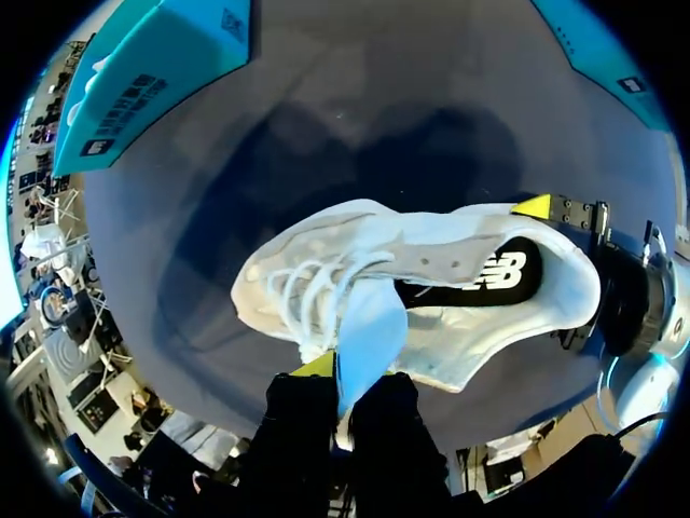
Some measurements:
Input: Do you think the shoe at pixel column 431, row 260 or the spot at pixel column 216, row 395 is closer to the camera?
Output: The nearer one is the shoe at pixel column 431, row 260.
Input: Do you think the spot at pixel column 251, row 395 or the spot at pixel column 372, row 149 is closer to the camera?
Output: The nearer one is the spot at pixel column 372, row 149.
Input: Do you think the spot at pixel column 471, row 410 or the spot at pixel column 488, row 275 is closer to the camera?
Output: The nearer one is the spot at pixel column 488, row 275.
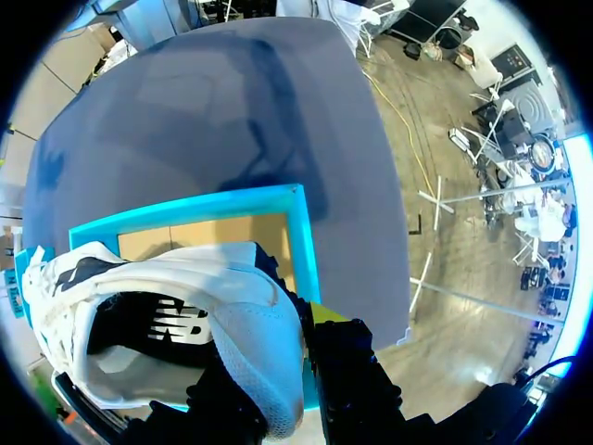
Input: Do you think the spot at pixel column 200, row 132 or the spot at pixel column 417, row 344 is closer to the camera?
Output: The nearer one is the spot at pixel column 200, row 132.
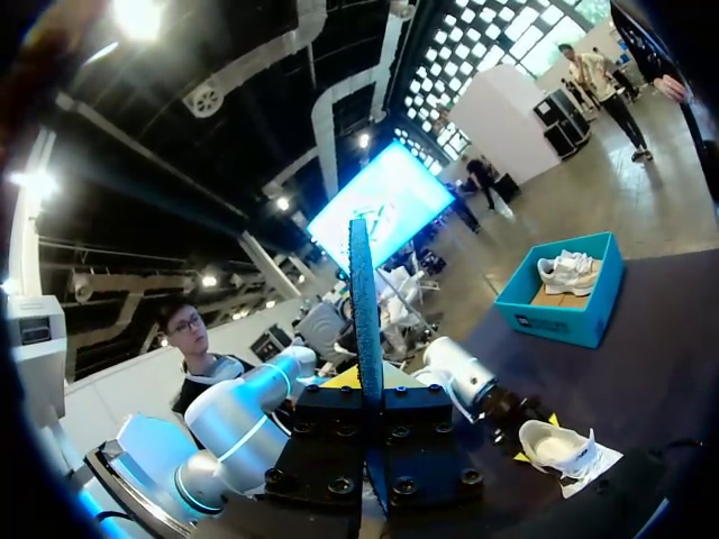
Input: Do you think the spot at pixel column 324, row 85 or the spot at pixel column 264, row 294 is closer to the camera?
Output: The nearer one is the spot at pixel column 324, row 85.
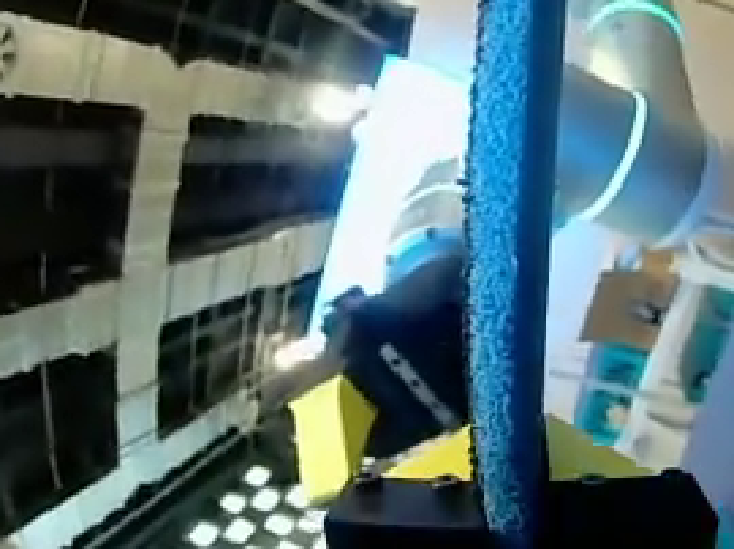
Input: Do you think the spot at pixel column 270, row 169 or the spot at pixel column 697, row 297 is closer to the camera?
Output: The nearer one is the spot at pixel column 697, row 297.
